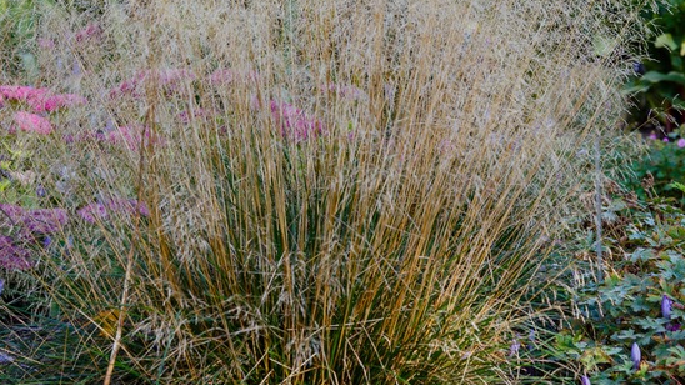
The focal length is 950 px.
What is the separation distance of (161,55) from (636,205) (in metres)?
1.78

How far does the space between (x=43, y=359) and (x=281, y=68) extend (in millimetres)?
886

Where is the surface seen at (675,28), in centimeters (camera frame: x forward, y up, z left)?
(567, 99, -201)

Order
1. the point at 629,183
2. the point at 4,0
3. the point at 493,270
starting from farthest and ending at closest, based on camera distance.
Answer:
the point at 629,183, the point at 4,0, the point at 493,270

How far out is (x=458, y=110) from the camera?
2165 mm

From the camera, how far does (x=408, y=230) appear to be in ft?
7.17

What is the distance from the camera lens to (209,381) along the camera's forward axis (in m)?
1.95

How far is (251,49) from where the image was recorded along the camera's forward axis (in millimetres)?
2127

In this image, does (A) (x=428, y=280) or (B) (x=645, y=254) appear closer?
(A) (x=428, y=280)

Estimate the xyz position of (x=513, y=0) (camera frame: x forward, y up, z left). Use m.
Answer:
(2.39, 0.49, -0.43)

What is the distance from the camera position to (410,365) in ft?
6.83

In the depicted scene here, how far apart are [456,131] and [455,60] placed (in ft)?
0.57

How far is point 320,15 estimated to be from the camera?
2182 millimetres

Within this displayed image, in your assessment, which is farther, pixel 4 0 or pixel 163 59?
pixel 4 0

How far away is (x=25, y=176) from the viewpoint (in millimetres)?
2517

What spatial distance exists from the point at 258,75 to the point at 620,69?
110 centimetres

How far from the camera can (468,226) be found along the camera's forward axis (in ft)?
7.11

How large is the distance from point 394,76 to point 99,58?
29.8 inches

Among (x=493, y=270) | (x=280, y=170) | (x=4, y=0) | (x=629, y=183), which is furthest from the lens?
(x=629, y=183)

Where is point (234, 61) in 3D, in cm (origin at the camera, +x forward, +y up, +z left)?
(206, 29, 24)

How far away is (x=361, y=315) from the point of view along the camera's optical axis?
2027 mm

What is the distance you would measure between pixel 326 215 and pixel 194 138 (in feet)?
1.29

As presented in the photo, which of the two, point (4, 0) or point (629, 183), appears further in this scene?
point (629, 183)
